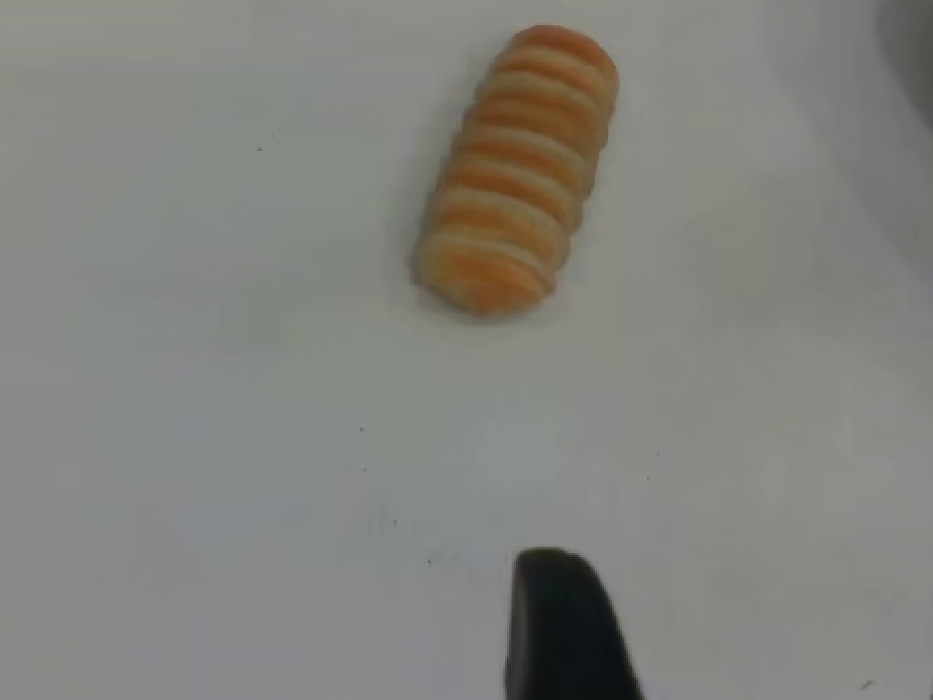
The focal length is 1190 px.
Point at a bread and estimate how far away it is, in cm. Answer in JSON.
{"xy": [517, 196], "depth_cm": 50.8}
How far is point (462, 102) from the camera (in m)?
0.57
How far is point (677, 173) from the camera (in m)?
0.57
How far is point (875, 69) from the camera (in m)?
0.60
